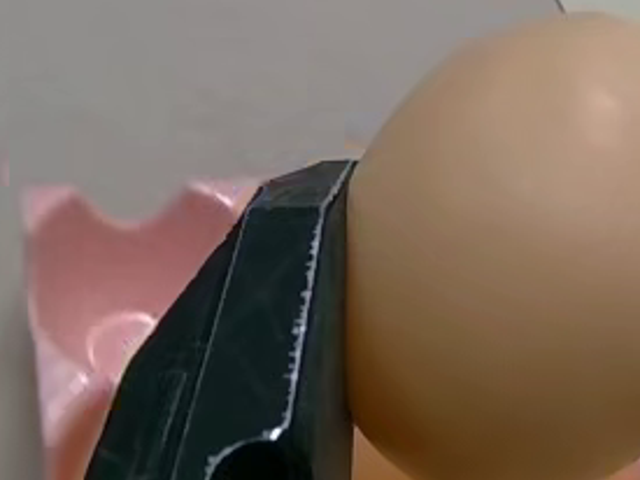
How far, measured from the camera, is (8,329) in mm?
217

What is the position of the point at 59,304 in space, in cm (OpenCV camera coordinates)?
(-5.5, 1.3, 20.7)

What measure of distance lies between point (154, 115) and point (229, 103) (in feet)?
0.079

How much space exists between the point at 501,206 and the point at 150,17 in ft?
0.778

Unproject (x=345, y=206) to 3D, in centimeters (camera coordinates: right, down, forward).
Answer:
(0.3, -0.3, 8.7)

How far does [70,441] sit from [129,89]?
0.405 ft

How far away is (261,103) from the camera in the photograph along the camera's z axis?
288 millimetres

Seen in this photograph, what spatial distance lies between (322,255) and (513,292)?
0.052 feet

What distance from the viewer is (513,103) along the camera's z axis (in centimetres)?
7.7

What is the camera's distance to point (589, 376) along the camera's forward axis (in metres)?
0.074

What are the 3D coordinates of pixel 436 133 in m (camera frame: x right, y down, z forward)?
(0.010, -0.009, 0.079)

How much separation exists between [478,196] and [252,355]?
0.073 feet

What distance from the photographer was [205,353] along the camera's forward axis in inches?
2.69

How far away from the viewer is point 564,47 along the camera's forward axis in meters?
0.080

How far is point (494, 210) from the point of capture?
2.90 inches

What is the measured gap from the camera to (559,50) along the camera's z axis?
8.0cm

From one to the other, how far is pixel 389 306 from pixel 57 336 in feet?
0.459

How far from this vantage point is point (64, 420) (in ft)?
0.593
